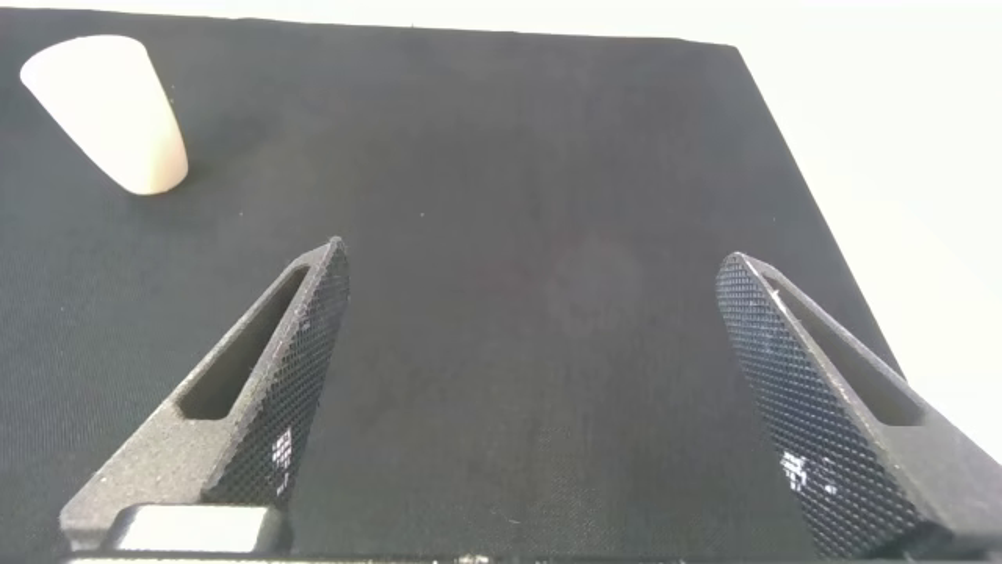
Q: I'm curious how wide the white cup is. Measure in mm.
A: 77 mm
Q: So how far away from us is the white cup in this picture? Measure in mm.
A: 354 mm
